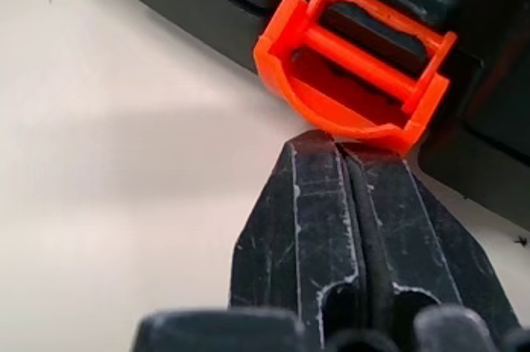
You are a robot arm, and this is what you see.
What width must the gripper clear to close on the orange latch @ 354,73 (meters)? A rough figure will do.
0.03 meters
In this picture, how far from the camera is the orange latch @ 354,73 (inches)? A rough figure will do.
4 inches
